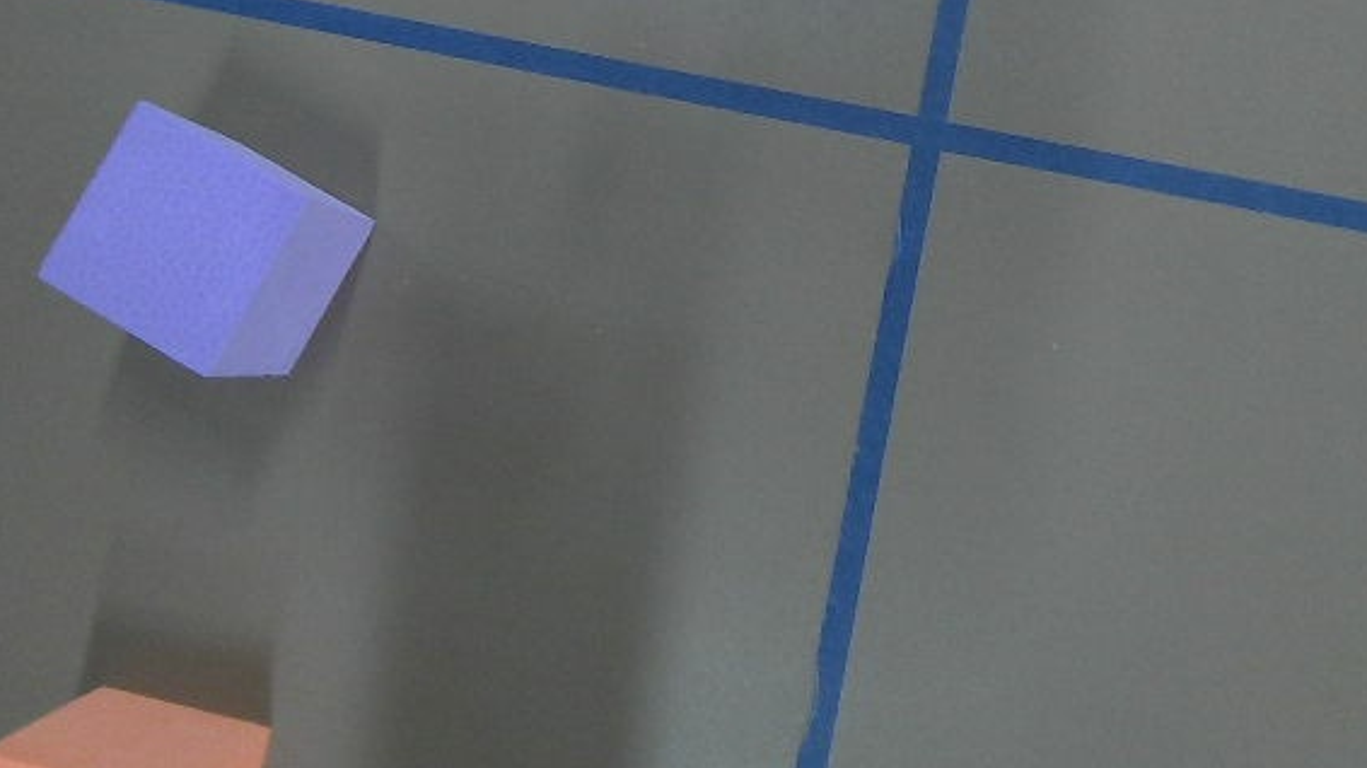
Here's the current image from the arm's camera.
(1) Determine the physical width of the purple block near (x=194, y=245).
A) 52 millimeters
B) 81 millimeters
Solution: B) 81 millimeters
